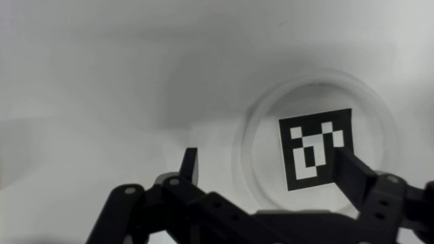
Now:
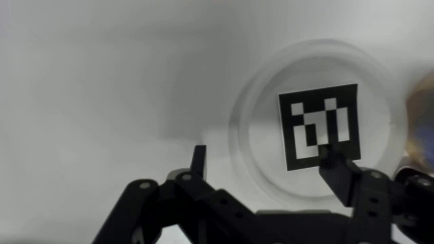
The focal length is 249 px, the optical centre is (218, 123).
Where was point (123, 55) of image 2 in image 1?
[203, 78]
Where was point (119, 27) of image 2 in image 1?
[201, 53]
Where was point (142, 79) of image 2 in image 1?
[217, 101]
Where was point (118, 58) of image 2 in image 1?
[198, 81]
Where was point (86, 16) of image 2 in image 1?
[172, 42]
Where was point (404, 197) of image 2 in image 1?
on the gripper
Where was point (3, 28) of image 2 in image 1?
[96, 50]
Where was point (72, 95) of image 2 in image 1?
[153, 113]
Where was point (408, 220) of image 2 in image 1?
on the gripper
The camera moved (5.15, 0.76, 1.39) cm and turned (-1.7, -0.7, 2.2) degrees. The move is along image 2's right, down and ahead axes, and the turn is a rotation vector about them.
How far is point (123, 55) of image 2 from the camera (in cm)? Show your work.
Match in image 1: (203, 78)
Lens distortion: small
With the camera's turn undone = (203, 78) rotated by (1.7, 0.7, -2.2) degrees = (204, 71)
Disparity in x = 204 - 123 = 81 px
Pixels from centre = 204 - 218 = -14 px
Depth = (focal length * move right - pixels from centre * move ahead) / disparity = (249 * 5.15 - (-14) * 1.39) / 81 = (1282.35 - (-19.46)) / 81 = 1301.81 / 81 = 16.1 cm
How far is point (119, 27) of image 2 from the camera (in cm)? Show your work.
Match in image 1: (201, 53)
Lens distortion: small
With the camera's turn undone = (201, 53) rotated by (1.7, 0.7, -2.2) degrees = (201, 46)
Disparity in x = 201 - 119 = 82 px
Pixels from centre = 201 - 218 = -17 px
Depth = (focal length * move right - pixels from centre * move ahead) / disparity = (249 * 5.15 - (-17) * 1.39) / 82 = (1282.35 - (-23.63)) / 82 = 1305.98 / 82 = 15.9 cm
